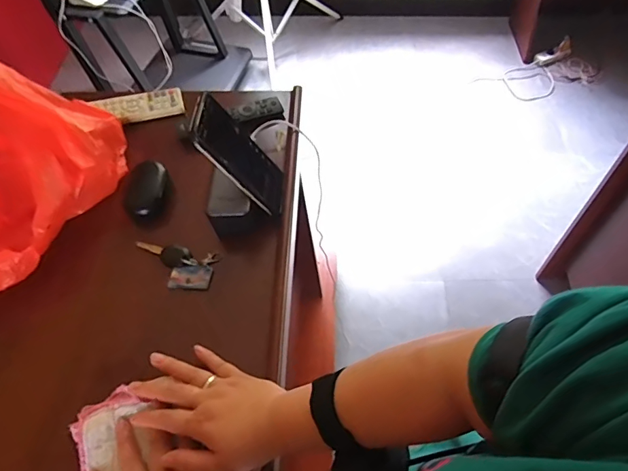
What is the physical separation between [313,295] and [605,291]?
1020mm

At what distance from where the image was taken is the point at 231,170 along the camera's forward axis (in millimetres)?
539

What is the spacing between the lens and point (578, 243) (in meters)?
1.154

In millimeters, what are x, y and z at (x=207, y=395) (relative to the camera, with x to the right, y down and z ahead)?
(-99, 153, 436)

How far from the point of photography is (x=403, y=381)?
0.321 meters

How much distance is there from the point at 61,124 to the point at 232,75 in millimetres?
1528

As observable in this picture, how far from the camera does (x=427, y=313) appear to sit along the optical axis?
1.430 meters

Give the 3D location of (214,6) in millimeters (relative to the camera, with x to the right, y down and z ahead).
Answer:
(-451, -1067, 2173)

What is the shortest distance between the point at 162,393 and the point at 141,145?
0.392 meters

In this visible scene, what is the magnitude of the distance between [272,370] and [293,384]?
0.680m

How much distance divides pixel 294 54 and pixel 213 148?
199.6 centimetres

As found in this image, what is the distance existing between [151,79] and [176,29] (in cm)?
44.3

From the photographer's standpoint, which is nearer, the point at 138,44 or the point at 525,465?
the point at 525,465

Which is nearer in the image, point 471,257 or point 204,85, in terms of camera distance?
point 471,257

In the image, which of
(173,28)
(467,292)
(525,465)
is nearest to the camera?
(525,465)

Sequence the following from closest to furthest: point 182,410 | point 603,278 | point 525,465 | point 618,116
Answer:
point 525,465 → point 182,410 → point 603,278 → point 618,116

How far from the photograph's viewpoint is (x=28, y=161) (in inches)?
23.16

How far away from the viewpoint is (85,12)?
1.469 metres

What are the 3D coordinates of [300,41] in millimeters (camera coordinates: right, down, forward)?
(-59, -995, 2330)

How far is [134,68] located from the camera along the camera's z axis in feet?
5.269

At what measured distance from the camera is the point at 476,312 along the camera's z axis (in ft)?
4.661

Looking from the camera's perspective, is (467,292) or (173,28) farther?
(173,28)

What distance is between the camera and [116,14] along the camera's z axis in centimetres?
148.1
